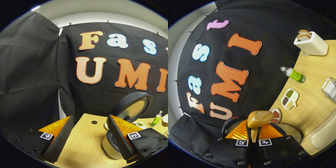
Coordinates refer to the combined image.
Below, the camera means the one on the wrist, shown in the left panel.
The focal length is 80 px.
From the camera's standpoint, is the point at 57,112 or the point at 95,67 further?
the point at 57,112

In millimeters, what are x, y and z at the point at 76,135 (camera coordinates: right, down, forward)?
(-64, 423, 420)

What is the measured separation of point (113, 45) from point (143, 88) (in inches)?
23.28

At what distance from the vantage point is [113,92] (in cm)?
68.7

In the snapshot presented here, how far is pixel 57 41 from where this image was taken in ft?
2.748

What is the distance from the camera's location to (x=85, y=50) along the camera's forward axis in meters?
0.752

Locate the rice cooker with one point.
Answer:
[108,147]

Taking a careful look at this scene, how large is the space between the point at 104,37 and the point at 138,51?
411 millimetres

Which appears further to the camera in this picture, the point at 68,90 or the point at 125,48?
the point at 68,90

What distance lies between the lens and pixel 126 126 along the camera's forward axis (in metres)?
0.085

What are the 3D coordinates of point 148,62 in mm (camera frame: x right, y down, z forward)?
(644, -253, 506)

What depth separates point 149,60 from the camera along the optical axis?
0.497m

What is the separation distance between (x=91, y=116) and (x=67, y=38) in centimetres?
113.9

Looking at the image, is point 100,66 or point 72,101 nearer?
point 100,66

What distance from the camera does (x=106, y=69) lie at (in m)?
0.688

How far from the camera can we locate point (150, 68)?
0.506m

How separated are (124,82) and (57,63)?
0.805 m

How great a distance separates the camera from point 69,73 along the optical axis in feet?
3.000
